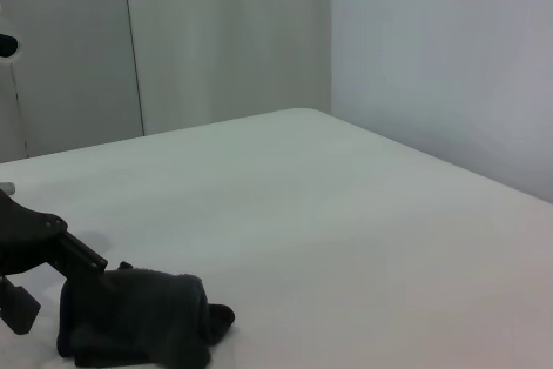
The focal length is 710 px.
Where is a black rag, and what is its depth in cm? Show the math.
Location: (159, 320)
Edges: (60, 311), (230, 326)
Size in the image = √((230 − 60)² + (326 − 311)²) = 171 px
Actual size ≈ 10.8 cm
Depth = focal length × actual size / size in the image = 710 × 10.8 / 171 = 44.8 cm
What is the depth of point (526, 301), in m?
0.461
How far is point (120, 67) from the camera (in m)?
2.004
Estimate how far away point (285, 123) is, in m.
0.847
